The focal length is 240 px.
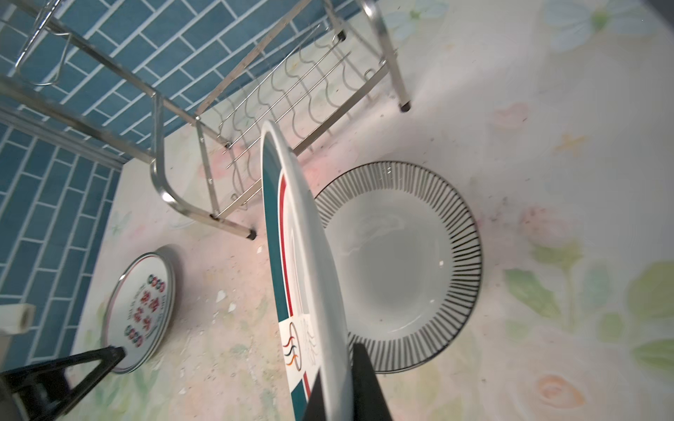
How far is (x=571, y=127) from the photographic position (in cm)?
25.2

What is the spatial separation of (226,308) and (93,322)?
0.42 meters

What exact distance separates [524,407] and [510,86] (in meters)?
0.32

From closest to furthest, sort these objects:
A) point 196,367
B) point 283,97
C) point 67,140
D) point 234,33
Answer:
point 196,367
point 283,97
point 234,33
point 67,140

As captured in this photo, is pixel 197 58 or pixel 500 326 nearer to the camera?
pixel 500 326

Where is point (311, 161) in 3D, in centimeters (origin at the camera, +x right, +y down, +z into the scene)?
(-4.8, -8.9, 39.8)

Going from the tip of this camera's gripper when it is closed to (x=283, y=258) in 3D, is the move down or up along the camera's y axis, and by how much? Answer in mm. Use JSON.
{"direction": "up", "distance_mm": 21}

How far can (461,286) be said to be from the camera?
0.21 metres

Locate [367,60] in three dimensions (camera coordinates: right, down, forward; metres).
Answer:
(0.047, -0.255, 0.411)

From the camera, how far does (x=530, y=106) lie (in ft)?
0.90

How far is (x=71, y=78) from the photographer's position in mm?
542

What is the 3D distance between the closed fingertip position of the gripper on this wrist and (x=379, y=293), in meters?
0.18

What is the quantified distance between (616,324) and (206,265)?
20.83 inches

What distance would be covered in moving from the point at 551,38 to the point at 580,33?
2.6 cm

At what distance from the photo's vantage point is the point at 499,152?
0.901ft

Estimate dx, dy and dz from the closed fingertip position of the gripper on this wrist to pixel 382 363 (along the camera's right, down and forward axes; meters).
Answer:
(0.038, 0.073, 0.119)

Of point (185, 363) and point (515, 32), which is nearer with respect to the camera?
point (515, 32)

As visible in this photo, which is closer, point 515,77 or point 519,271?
point 519,271

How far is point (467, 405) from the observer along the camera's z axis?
21.9 centimetres

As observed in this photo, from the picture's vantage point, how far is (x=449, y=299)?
0.720ft

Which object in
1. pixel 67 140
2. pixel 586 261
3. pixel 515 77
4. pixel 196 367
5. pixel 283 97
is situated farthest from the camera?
pixel 67 140

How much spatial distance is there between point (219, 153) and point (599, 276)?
2.040 feet

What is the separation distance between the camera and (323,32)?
1.626 feet

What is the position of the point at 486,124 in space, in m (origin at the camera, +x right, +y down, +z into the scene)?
(0.180, -0.108, 0.291)

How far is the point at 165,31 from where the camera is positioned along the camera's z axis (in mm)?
494

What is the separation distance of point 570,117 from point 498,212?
124 millimetres

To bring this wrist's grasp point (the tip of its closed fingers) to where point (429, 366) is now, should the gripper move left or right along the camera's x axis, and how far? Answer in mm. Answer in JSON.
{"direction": "right", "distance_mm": 90}
